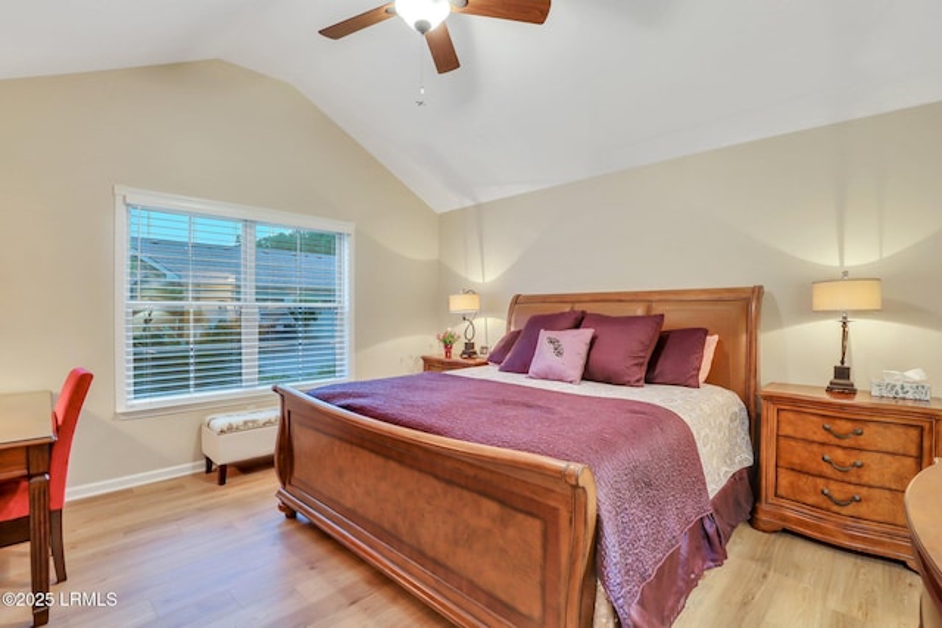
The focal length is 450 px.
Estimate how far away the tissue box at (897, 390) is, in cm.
233.6
